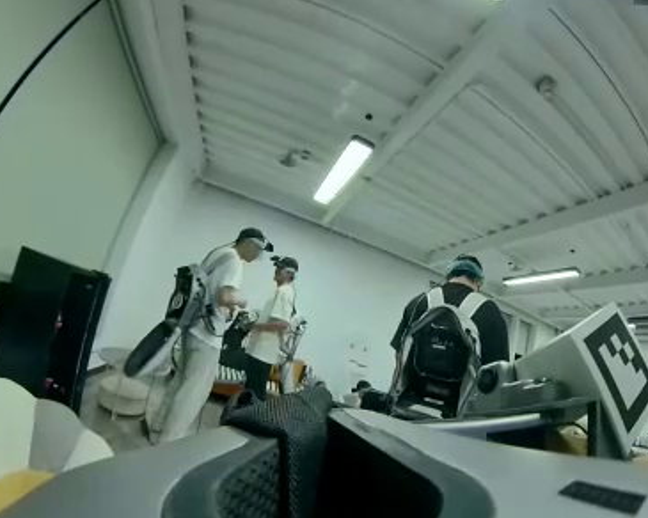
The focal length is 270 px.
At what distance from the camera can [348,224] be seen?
4.122 m

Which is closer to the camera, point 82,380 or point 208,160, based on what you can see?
point 82,380

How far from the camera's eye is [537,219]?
2.608 metres

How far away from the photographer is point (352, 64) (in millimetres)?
1718

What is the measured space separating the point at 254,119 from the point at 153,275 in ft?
7.588

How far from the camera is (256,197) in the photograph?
12.479 ft

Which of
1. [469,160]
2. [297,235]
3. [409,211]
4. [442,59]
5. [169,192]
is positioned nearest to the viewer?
[442,59]

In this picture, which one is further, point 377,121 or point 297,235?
point 297,235

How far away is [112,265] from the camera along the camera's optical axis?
2257 mm

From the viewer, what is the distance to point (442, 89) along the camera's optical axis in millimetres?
1483

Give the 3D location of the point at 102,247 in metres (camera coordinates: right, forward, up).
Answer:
(-2.105, 2.116, 0.142)

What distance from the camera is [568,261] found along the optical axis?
10.009 feet

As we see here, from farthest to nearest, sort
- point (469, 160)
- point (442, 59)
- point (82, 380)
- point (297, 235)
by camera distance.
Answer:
point (297, 235)
point (469, 160)
point (442, 59)
point (82, 380)

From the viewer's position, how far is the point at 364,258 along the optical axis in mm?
4229

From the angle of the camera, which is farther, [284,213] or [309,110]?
[284,213]

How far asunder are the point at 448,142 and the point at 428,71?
721 millimetres

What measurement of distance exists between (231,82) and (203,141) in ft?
3.977

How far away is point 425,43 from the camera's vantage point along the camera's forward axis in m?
1.403

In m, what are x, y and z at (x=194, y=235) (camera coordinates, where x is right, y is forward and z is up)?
(-1.805, 3.522, 0.352)

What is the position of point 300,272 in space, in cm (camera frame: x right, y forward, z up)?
(-33.6, 387.4, -19.3)

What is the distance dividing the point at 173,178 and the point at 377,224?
2858 millimetres

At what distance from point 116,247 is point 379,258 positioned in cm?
359.8

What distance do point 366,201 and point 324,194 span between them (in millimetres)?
848
